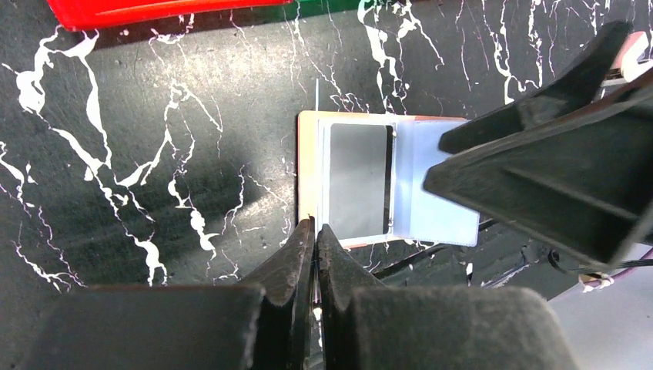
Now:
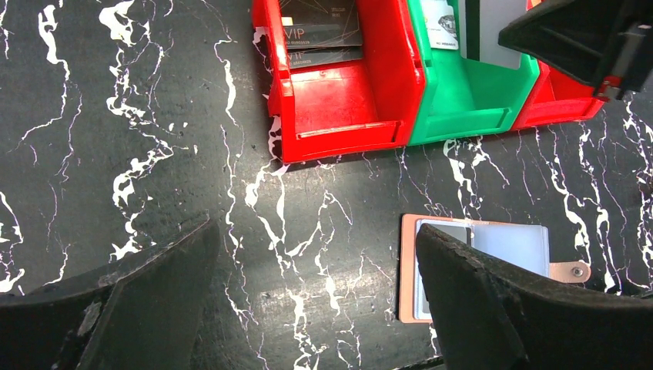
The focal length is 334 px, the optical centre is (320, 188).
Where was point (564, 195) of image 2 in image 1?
[506, 77]
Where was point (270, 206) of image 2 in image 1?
[74, 111]
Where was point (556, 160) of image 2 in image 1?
[502, 31]
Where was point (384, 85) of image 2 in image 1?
out of view
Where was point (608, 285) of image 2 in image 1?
hidden
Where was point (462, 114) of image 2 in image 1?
out of view
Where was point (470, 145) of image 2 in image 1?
[396, 6]
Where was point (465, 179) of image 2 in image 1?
[387, 58]
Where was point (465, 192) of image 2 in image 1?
[387, 76]
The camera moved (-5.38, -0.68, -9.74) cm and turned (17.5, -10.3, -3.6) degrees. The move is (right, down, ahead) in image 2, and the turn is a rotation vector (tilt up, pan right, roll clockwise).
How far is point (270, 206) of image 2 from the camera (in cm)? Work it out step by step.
In image 1: (74, 111)
Lens distortion: small
Corrected for the turn = (74, 111) rotated by (-17.5, 10.3, 3.6) degrees = (163, 205)
Disparity in x = 163 − 270 = -107 px
Pixels from centre = 163 − 320 = -157 px
Depth = (focal length × move right − pixels from centre × move ahead) / disparity = (334 × (-5.38) − (-157) × (-9.74)) / (-107) = (-1796.92 − 1529.18) / (-107) = -3326.1 / (-107) = 31.1 cm
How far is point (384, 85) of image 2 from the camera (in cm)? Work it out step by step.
In image 1: out of view, so can't triangulate
Depth ≈ 31.8 cm
